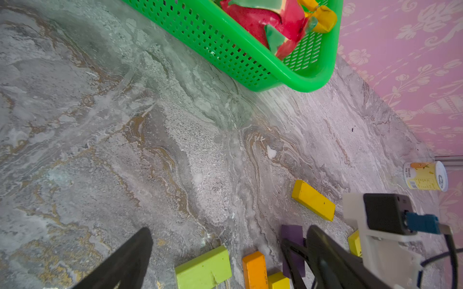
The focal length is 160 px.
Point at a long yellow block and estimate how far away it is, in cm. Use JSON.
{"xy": [306, 195], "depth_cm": 26.5}
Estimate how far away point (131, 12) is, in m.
0.199
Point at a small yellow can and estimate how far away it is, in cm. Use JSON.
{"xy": [420, 171], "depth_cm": 44.3}
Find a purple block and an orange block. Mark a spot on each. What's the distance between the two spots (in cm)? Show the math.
Purple block: pixel (291, 231), depth ≈ 24.2 cm
Orange block: pixel (254, 268), depth ≈ 20.6 cm
Offset in the image plane ≈ 6.6 cm
Depth offset = 24.2 − 20.6 = 3.6 cm
Straight-line distance = √(offset in the image plane² + depth offset²) = √(6.6² + 3.6²) = 7.5 cm
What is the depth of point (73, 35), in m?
0.169
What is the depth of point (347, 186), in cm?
34.3
